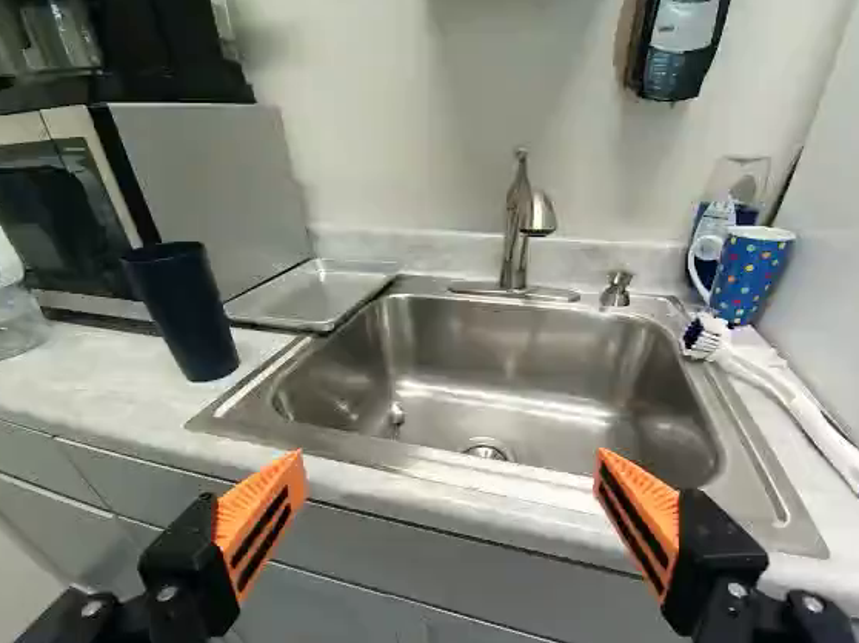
The horizontal direction the faucet near column 530, row 214 must move in the image to reach the black cup near column 171, row 276 is left.
Horizontal move in the image needed to bring the faucet near column 530, row 214 to the microwave near column 85, row 183: left.
